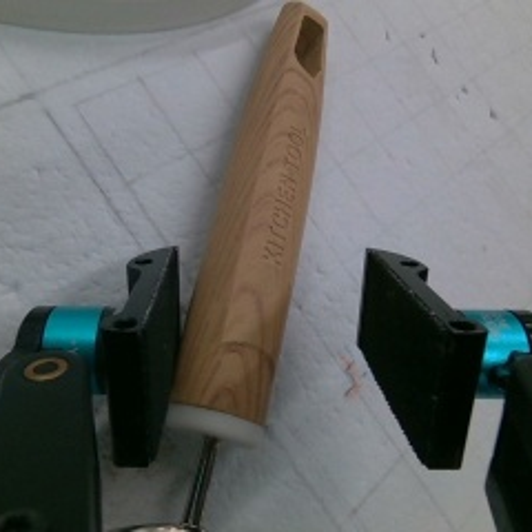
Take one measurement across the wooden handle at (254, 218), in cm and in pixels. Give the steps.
True span ≈ 2.0 cm
Opposite edges: (218, 211), (302, 229)
Span in pixels = √((302 − 218)² + (229 − 211)²) = 86 px
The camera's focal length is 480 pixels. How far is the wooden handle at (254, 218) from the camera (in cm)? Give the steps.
Distance = focal length × true span ÷ span in pixels = 480 × 2.0 ÷ 86 = 11.2 cm
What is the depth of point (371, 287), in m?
0.098
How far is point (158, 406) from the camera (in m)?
0.077
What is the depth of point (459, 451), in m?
0.075
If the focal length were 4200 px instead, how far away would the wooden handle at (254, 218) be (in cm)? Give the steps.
Distance = focal length × true span ÷ span in pixels = 4200 × 2.0 ÷ 86 = 97.7 cm
